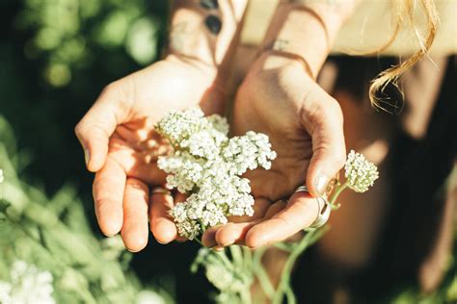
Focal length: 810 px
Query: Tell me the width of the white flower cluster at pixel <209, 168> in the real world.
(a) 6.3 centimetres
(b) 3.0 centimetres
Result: a
